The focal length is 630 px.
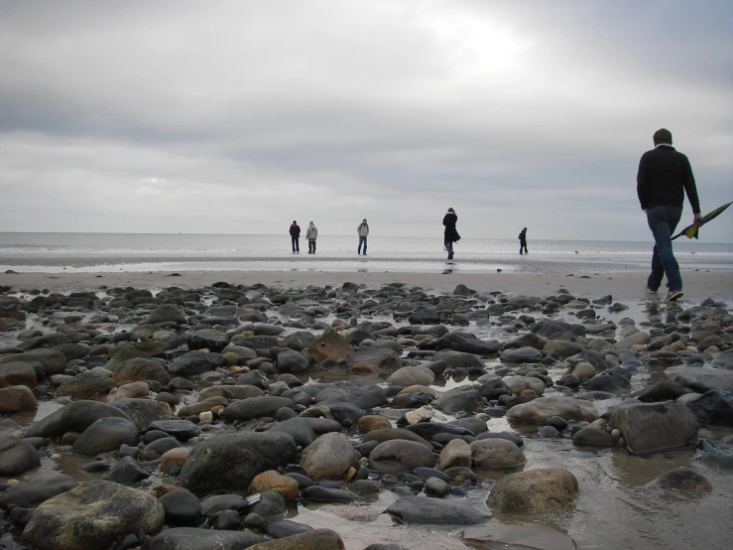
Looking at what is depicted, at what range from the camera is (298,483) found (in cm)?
229

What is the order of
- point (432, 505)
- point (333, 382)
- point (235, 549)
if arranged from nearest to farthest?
point (235, 549) < point (432, 505) < point (333, 382)

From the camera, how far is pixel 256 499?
213 cm

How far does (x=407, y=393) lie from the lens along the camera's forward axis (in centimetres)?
371

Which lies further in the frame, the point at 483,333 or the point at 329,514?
the point at 483,333

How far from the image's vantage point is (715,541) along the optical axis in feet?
5.97

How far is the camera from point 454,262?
25.1m

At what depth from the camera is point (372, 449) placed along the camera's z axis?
8.87ft

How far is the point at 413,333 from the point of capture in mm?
6188

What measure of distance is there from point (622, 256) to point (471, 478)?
41437 millimetres

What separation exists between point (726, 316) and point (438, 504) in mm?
6250

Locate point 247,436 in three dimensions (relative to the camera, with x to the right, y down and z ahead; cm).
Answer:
(-47, 64, 249)

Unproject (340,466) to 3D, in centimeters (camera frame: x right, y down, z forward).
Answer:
(-10, 76, 248)

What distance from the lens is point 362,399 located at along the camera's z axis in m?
3.61

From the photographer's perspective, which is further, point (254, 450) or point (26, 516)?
point (254, 450)

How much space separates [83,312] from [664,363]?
22.9 ft

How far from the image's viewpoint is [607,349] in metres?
5.03

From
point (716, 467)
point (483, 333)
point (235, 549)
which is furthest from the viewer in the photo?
point (483, 333)

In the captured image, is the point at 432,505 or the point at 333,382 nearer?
the point at 432,505

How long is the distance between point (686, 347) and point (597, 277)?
29.9ft

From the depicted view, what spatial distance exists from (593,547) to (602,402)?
1955mm

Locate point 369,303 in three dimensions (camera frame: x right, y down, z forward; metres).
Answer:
(0.04, 0.40, 8.79)

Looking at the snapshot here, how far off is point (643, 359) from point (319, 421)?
3021mm
